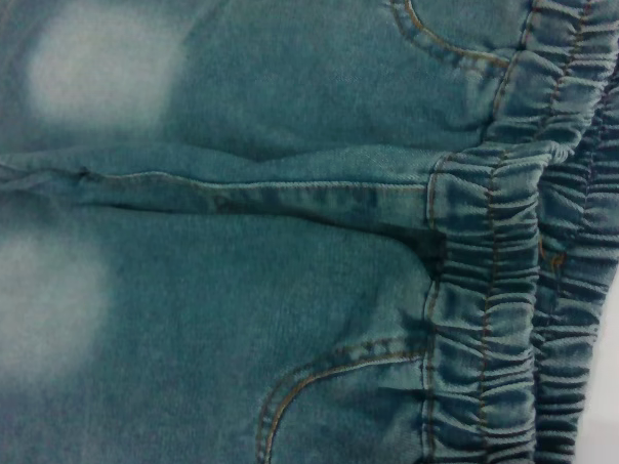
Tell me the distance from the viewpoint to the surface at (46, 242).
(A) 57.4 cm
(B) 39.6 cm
(B)

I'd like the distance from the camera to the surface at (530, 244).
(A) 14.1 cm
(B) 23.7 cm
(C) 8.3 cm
(B)

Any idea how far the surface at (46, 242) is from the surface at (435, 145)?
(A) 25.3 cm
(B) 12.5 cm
(A)

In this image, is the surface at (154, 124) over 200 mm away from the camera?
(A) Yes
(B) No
(A)

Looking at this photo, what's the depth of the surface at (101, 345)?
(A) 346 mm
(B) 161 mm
(A)

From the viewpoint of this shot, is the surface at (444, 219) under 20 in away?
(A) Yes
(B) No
(A)

